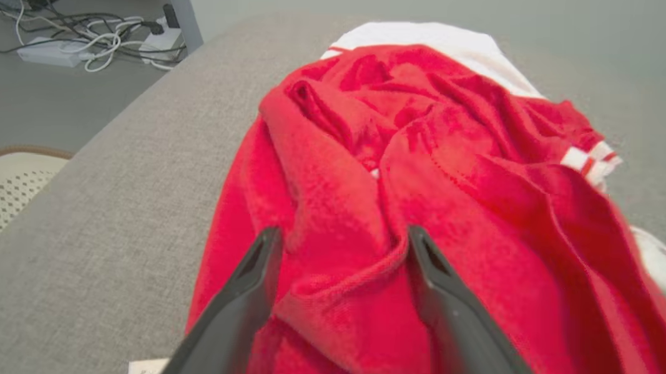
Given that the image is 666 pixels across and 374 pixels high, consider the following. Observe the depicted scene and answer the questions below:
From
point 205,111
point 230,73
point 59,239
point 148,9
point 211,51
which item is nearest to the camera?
point 59,239

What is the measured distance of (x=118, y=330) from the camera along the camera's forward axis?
5.04 inches

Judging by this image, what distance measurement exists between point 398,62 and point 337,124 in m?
0.09

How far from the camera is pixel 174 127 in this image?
0.21 metres

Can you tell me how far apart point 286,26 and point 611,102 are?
28.7 cm

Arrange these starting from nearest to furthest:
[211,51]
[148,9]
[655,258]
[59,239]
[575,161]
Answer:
1. [655,258]
2. [575,161]
3. [59,239]
4. [211,51]
5. [148,9]

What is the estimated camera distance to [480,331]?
63 mm

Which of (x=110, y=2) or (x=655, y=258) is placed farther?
(x=110, y=2)

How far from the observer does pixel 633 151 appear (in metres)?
0.18

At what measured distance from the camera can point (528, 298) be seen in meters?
0.10

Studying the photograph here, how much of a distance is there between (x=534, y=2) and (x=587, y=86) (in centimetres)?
34.1

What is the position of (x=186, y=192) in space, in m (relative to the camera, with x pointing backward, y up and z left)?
(-0.170, -0.003, 0.079)

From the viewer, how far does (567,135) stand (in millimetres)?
161

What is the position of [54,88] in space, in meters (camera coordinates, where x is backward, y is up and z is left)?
(-0.900, 0.285, 0.804)

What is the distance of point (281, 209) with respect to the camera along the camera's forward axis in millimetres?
111

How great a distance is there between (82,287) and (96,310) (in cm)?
1.6

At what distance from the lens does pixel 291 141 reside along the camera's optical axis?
4.13 inches

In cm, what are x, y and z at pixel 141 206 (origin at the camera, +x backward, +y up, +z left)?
(-16.8, -1.0, 10.2)

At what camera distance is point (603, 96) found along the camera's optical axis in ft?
0.73

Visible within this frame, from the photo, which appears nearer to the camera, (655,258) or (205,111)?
(655,258)

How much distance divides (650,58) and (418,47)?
0.57 m

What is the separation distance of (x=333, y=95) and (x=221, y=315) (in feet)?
0.27

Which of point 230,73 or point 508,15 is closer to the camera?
point 230,73
